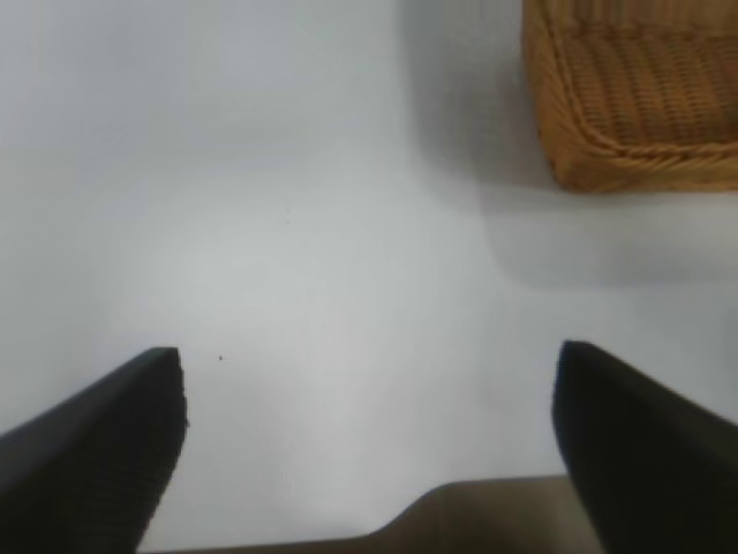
(1) Which object, the surface at (522, 219) or the surface at (685, 447), has more distance to the camera?
Solution: Of the surface at (522, 219) and the surface at (685, 447), the more remote from the camera is the surface at (522, 219).
(2) Tell me how far it is between the surface at (685, 447) and the surface at (239, 43).
Solution: The Euclidean distance from the surface at (685, 447) to the surface at (239, 43) measures 41.3 centimetres.
(3) How far is the surface at (125, 478) from the surface at (717, 373)?
Solution: In the real scene, the surface at (125, 478) and the surface at (717, 373) are separated by 36.6 centimetres, point to point.
(4) Please report the distance between the lens and the surface at (239, 43).
Solution: The surface at (239, 43) has a depth from the camera of 42.4 centimetres.
(5) how much behind the surface at (123, 506) is the surface at (717, 373)
Solution: Seen from the camera, the surface at (717, 373) lies further off than the surface at (123, 506) by about 26.7 centimetres.
